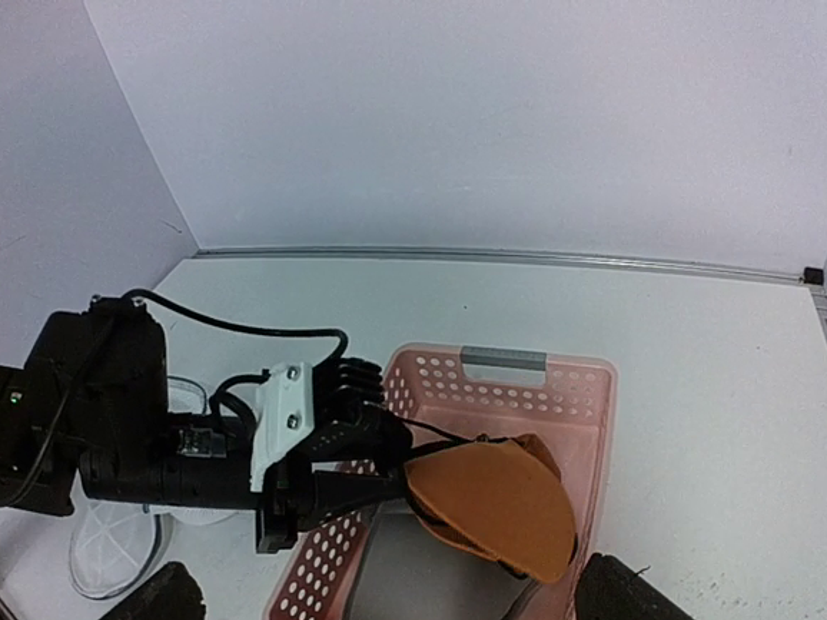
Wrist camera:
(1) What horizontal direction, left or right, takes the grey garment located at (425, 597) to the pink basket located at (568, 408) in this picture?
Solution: right
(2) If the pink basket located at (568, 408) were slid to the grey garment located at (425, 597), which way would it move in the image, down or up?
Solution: down
